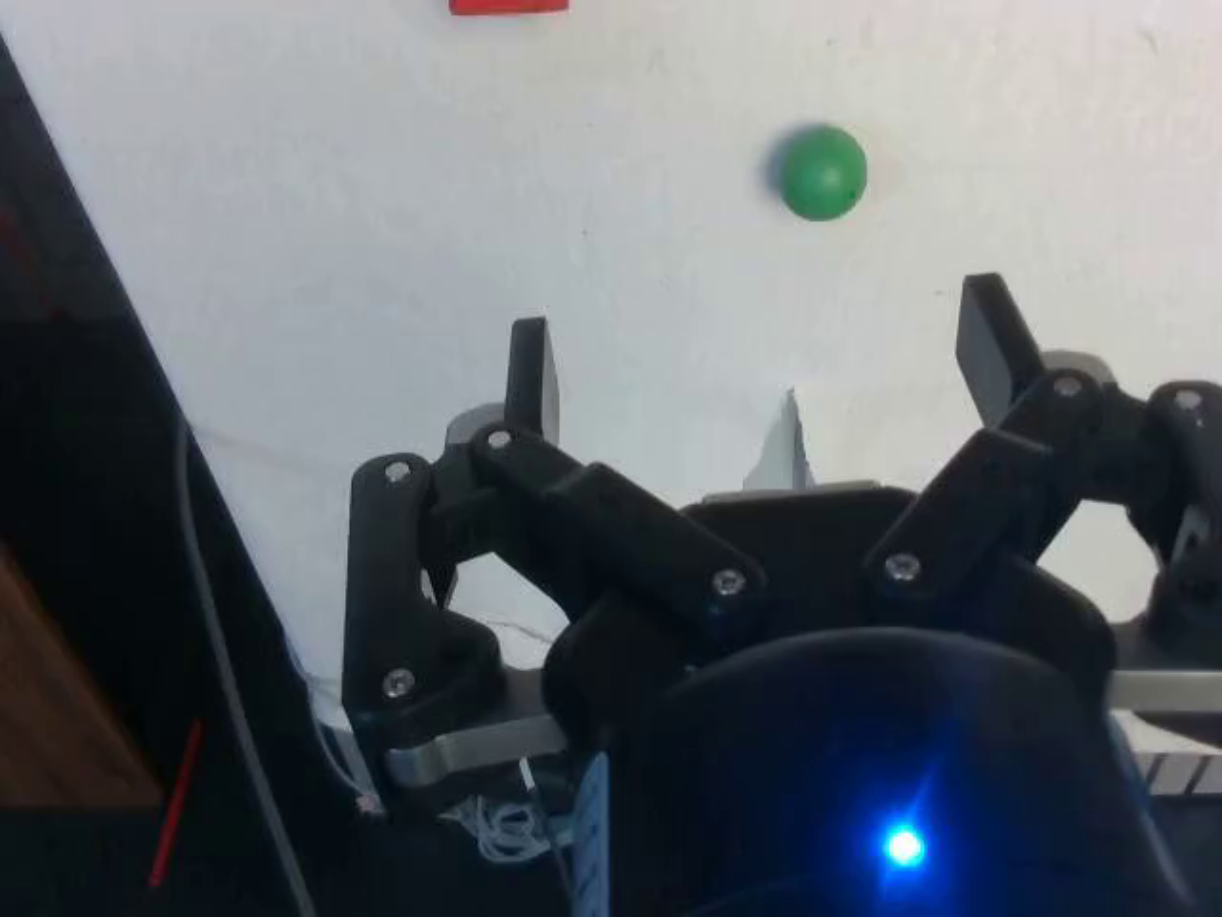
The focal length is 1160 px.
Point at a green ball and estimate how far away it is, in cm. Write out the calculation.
Position in the image: (825, 161)
Edge pixels: (823, 127), (823, 220)
Apparent size = 220 − 127 = 93 px
Physical size ≈ 4.3 cm
Depth = focal length × physical size ÷ apparent size = 1160 × 4.3 ÷ 93 = 53.6 cm
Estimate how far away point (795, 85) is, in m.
0.558
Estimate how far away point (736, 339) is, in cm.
67.3
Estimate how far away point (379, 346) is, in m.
0.679
